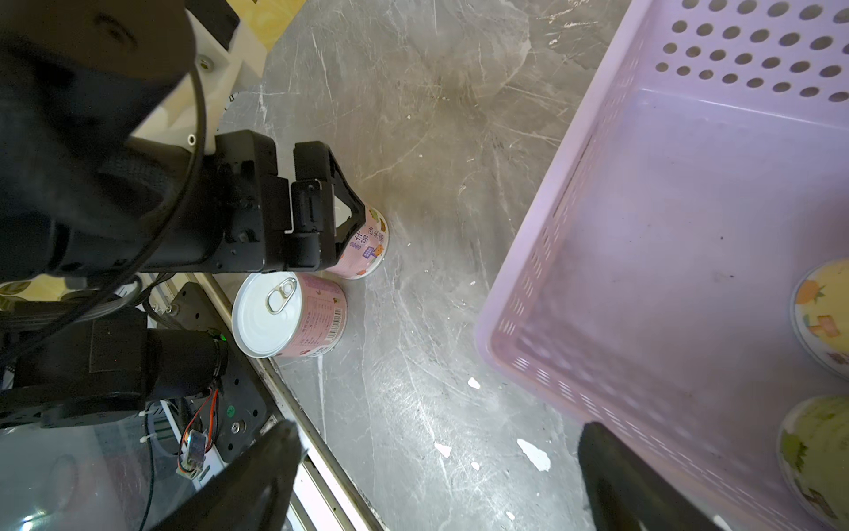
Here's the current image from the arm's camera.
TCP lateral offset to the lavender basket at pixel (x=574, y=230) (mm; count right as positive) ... 116
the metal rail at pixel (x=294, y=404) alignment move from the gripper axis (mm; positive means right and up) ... (-137, -156)
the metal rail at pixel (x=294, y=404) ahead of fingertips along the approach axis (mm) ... 142
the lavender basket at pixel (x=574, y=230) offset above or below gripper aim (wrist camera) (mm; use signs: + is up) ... 2
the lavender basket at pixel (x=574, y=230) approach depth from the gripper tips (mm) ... 172
